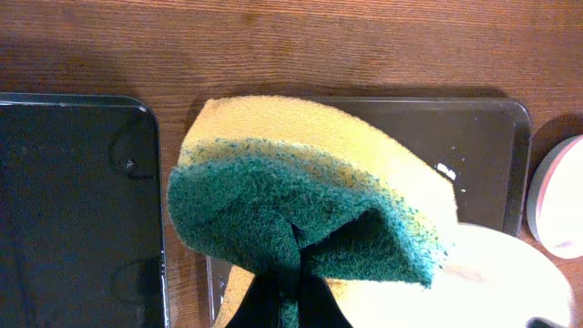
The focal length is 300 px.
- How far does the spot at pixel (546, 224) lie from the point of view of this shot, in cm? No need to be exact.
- approximately 43 centimetres
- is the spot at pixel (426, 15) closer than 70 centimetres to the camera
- yes
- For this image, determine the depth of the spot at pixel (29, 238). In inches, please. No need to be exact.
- approximately 10 inches
